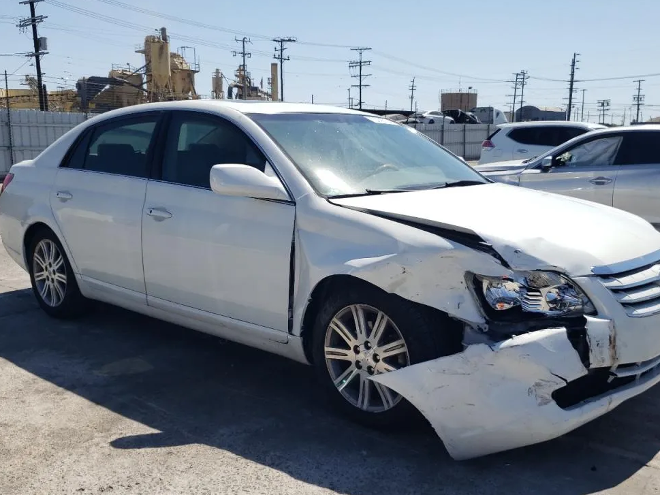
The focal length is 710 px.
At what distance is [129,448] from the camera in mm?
3326

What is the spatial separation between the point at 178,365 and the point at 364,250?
1.76 m

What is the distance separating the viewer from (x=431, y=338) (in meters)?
3.13

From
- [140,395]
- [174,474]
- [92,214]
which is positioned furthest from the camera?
[92,214]

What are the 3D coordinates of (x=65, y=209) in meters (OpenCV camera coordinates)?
(-1.92, -0.27, 5.18)

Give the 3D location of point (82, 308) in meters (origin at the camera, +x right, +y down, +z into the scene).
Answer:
(-1.88, 0.46, 5.41)

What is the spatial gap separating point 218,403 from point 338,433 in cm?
78

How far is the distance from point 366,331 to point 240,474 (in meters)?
0.88

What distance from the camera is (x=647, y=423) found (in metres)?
3.55

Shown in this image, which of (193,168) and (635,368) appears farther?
(193,168)

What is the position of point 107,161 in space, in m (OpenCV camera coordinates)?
(-1.55, -0.60, 5.01)

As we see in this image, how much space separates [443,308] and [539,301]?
42 centimetres

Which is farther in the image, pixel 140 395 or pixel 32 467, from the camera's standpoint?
pixel 140 395

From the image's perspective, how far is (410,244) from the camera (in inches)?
127

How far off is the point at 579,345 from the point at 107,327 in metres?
3.60

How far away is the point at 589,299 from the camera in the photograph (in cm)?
308

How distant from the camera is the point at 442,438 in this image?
3068mm

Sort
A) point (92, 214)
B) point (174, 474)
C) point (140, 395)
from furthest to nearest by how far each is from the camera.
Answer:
point (92, 214), point (140, 395), point (174, 474)

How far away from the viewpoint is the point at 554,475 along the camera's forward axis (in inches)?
119

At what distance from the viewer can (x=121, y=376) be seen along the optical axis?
170 inches

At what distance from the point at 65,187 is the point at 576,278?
375 centimetres

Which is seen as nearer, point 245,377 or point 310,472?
point 310,472

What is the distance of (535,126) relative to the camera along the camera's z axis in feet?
44.9
